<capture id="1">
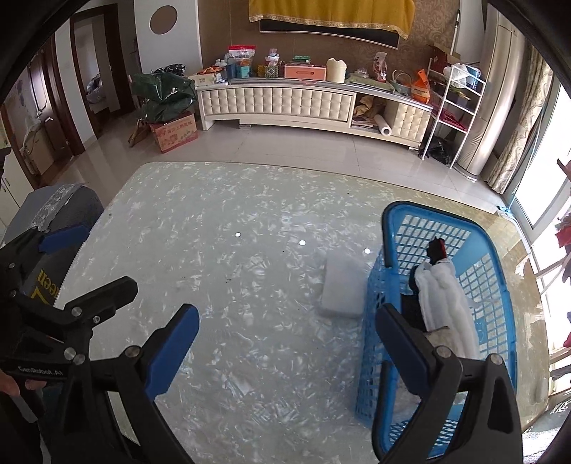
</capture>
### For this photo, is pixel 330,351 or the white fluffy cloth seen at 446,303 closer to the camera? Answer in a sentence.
The white fluffy cloth seen at 446,303 is closer.

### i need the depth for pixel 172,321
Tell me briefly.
Approximately 8.4 centimeters.

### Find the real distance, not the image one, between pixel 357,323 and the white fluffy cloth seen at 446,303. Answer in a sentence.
The distance is about 12.3 centimeters.

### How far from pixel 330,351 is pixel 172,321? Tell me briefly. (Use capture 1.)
Straight line: 21.7 centimeters.

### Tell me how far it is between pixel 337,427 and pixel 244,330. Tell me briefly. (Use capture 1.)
Approximately 17.2 centimeters.

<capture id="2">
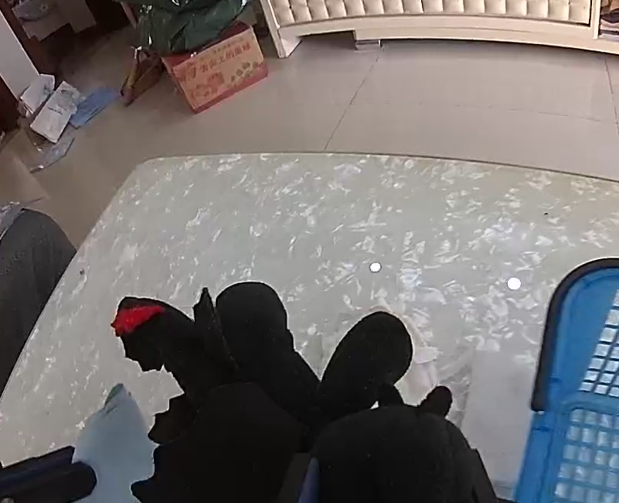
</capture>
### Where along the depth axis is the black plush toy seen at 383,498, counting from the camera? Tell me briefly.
Somewhere near 9.4 centimeters.

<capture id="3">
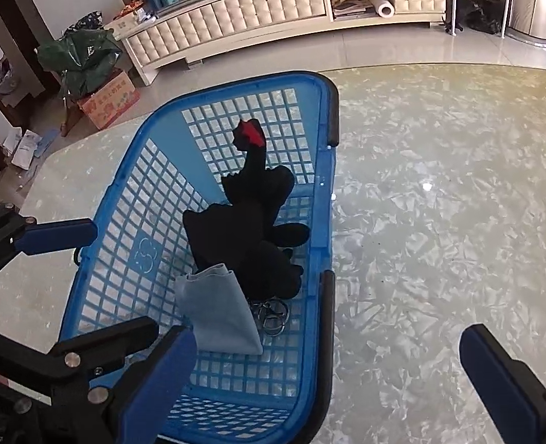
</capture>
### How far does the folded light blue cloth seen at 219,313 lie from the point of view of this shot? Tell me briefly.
Roughly 23.6 centimeters from the viewpoint.

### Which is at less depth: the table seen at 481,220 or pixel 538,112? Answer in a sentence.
The table seen at 481,220 is in front.

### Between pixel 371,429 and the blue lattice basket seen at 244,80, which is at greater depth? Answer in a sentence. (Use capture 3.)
That would be the blue lattice basket seen at 244,80.

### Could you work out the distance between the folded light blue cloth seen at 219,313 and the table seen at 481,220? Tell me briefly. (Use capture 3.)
About 24.8 centimeters apart.

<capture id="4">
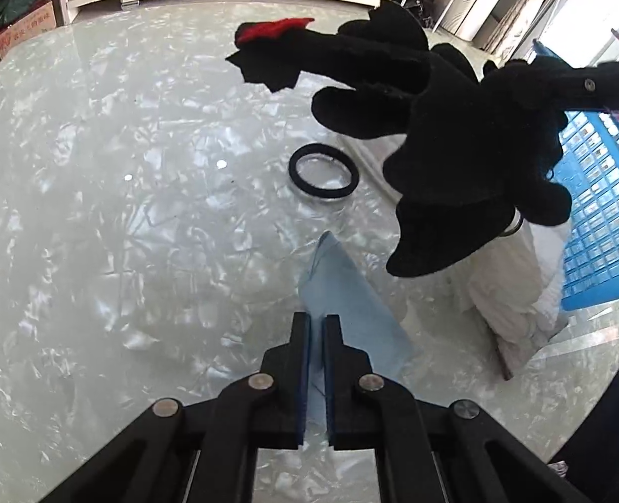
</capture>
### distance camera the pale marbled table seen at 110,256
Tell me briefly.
Close to 13.3 centimeters.

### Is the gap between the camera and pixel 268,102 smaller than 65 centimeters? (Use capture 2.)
no

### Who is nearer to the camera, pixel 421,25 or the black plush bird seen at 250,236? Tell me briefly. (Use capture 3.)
Should be the black plush bird seen at 250,236.

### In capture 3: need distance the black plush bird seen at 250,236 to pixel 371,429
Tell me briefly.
17.8 centimeters or so.

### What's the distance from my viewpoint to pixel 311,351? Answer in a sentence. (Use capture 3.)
I'd say 11.7 centimeters.

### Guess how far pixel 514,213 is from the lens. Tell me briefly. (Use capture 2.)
Estimated at 36.9 centimeters.

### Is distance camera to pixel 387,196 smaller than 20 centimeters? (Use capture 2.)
no

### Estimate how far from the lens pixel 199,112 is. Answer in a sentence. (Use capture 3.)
Pixel 199,112 sits about 26.9 centimeters away.

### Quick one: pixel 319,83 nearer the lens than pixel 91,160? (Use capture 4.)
no

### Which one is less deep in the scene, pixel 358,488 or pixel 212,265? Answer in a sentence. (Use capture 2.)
Pixel 358,488 is closer.

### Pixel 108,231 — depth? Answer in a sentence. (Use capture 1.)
Its depth is about 34.5 centimeters.

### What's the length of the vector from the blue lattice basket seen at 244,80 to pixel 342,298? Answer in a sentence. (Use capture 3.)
I get 20.3 centimeters.

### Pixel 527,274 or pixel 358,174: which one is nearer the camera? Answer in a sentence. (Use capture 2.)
Pretty sure it's pixel 527,274.

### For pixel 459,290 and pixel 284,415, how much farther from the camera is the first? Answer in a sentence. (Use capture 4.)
Pixel 459,290 sits 10.5 centimeters further back.

